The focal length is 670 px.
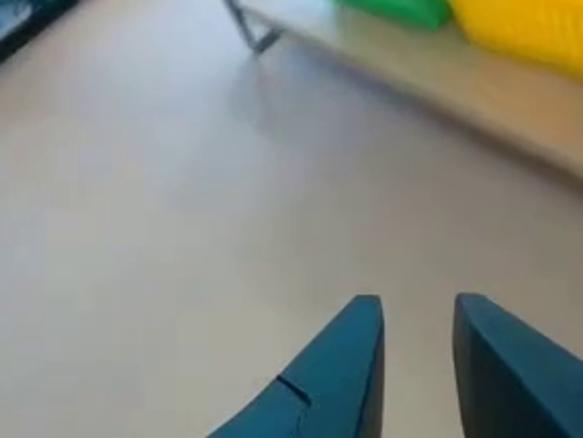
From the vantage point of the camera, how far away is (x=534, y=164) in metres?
0.363

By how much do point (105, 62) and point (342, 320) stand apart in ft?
1.805

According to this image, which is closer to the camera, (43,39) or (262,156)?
(262,156)

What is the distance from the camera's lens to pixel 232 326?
380 mm

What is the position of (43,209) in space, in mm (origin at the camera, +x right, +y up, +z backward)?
(-177, 7, -505)

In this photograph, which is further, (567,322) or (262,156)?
(262,156)

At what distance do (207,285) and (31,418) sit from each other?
0.123m

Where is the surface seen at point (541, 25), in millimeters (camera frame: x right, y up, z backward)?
(122, 94, -311)

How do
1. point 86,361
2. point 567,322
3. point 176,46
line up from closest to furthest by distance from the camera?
point 567,322 → point 86,361 → point 176,46

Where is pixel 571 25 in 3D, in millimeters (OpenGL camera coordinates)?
(130, 90, -294)

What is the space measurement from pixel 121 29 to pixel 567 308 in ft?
1.539

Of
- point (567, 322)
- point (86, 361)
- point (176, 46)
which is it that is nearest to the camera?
point (567, 322)

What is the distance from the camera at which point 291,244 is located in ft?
1.302

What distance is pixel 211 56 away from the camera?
0.542 metres

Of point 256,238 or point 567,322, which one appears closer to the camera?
point 567,322

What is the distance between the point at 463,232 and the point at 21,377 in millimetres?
277

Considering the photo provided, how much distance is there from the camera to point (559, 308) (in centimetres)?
31.1

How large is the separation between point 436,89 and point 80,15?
42.5cm

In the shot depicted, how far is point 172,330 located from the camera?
39.4cm

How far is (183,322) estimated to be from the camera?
0.394 meters

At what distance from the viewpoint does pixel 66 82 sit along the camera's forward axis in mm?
598

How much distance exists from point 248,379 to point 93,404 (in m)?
0.095

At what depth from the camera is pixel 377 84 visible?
1.474 feet
